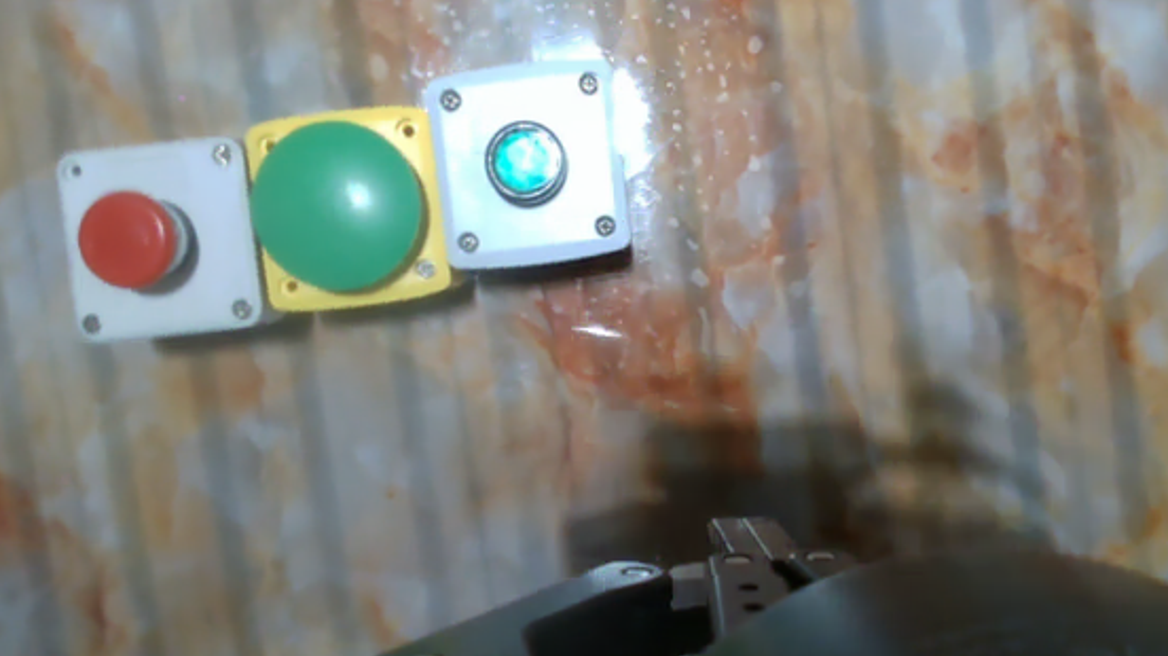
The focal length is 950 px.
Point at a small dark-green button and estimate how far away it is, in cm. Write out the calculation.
Location: (339, 210)
Opposite edges: (275, 145), (399, 269)
Size in pixels = √((399 - 275)² + (269 - 145)²) = 175 px
Physical size ≈ 6.2 cm
Distance = focal length · physical size / size in pixels = 950 · 6.2 / 175 = 33.7 cm
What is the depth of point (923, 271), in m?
0.427
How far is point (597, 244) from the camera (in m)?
0.357
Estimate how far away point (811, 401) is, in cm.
43.2
